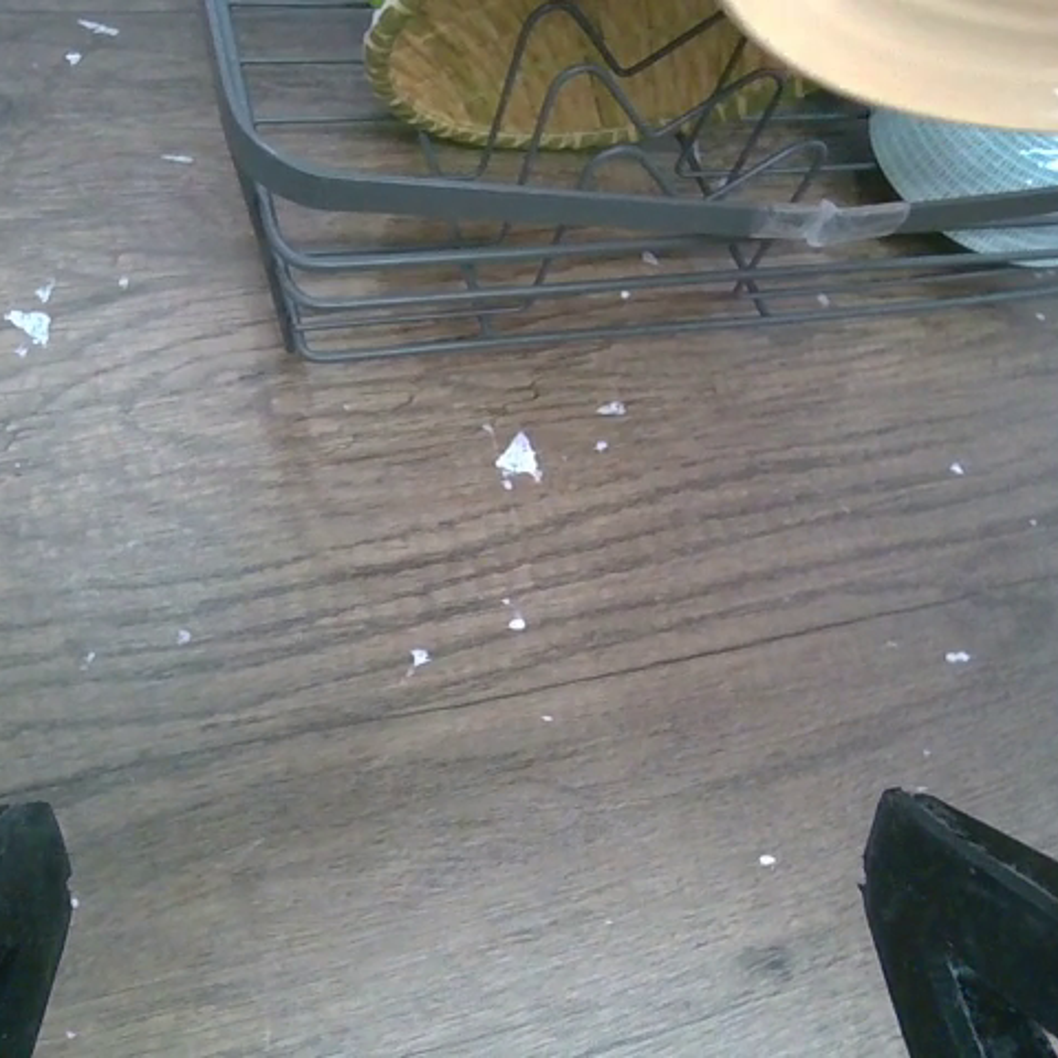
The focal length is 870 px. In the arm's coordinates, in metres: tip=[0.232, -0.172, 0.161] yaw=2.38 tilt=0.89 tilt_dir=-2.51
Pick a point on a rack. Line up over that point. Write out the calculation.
Rack: at (408, 199)
Where the gripper would land: (346, 902)
Gap right in the picture ~ -0.003 m
Gap up in the picture ~ 0.134 m
Picture right, in the arm's axes = (cos(yaw), sin(yaw)) = (cos(2.38), sin(2.38)) = (-0.724, 0.690)
Picture up, in the arm's axes = (-sin(yaw), cos(yaw)) = (-0.690, -0.724)
Move = gap right * picture right + gap up * picture up = -0.003 * (-0.724, 0.690) + 0.134 * (-0.690, -0.724) = (-0.090, -0.099) m
Goal = tip + move = (0.232, -0.172) + (-0.090, -0.099) = (0.142, -0.271) m
Length of the move = sqrt((-0.090)**2 + (-0.099)**2) = 0.134 m
Lined up to begin with (within 0.02 m)? 0.134 >= 0.02, so no
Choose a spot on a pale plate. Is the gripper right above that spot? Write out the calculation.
Pale plate: at (981, 56)
Where the gripper would land: (346, 902)
Gap right in the picture ~ 0.132 m
Gap up in the picture ~ 0.184 m
Picture right, in the arm's axes = (cos(yaw), sin(yaw)) = (cos(2.38), sin(2.38)) = (-0.724, 0.690)
Picture up, in the arm's axes = (-sin(yaw), cos(yaw)) = (-0.690, -0.724)
Move = gap right * picture right + gap up * picture up = 0.132 * (-0.724, 0.690) + 0.184 * (-0.690, -0.724) = (-0.223, -0.042) m
Goal = tip + move = (0.232, -0.172) + (-0.223, -0.042) = (0.009, -0.214) m
Length of the move = sqrt((-0.223)**2 + (-0.042)**2) = 0.227 m
Lined up (within 0.02 m)? 0.227 >= 0.02, so no
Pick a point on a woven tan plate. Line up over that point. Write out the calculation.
Woven tan plate: at (457, 62)
Where the gripper would land: (346, 902)
Gap right in the picture ~ 0.017 m
Gap up in the picture ~ 0.244 m
Picture right, in the arm's axes = (cos(yaw), sin(yaw)) = (cos(2.38), sin(2.38)) = (-0.724, 0.690)
Picture up, in the arm's axes = (-sin(yaw), cos(yaw)) = (-0.690, -0.724)
Move = gap right * picture right + gap up * picture up = 0.017 * (-0.724, 0.690) + 0.244 * (-0.690, -0.724) = (-0.181, -0.165) m
Goal = tip + move = (0.232, -0.172) + (-0.181, -0.165) = (0.051, -0.337) m
Length of the move = sqrt((-0.181)**2 + (-0.165)**2) = 0.245 m
Lined up to begin with (within 0.02 m)? 0.245 >= 0.02, so no
